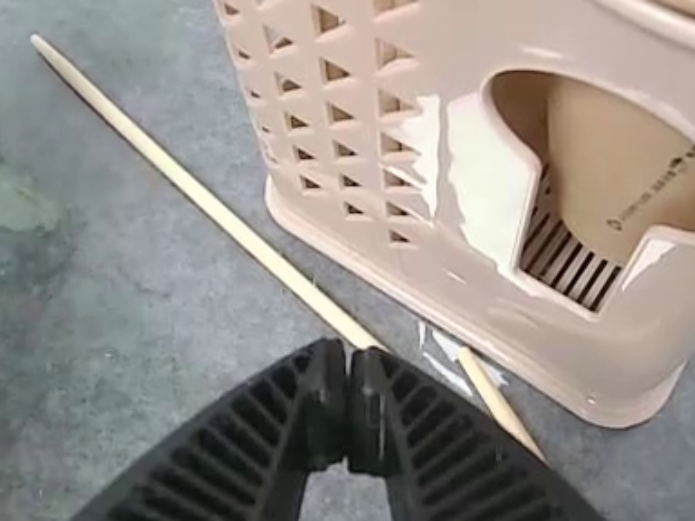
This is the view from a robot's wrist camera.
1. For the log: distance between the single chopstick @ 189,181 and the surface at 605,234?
15.8 centimetres
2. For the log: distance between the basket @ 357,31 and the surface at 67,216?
15.9 centimetres
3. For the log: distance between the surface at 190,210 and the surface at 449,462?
19.1 centimetres
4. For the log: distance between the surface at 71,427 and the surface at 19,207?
8.1 centimetres
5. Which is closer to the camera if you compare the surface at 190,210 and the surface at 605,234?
The surface at 605,234
